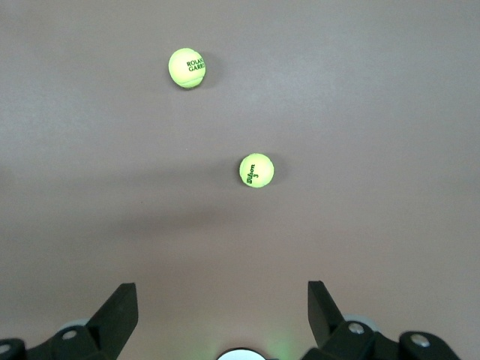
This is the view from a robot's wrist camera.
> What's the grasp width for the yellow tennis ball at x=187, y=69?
65 mm.
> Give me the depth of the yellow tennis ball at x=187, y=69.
523 mm.
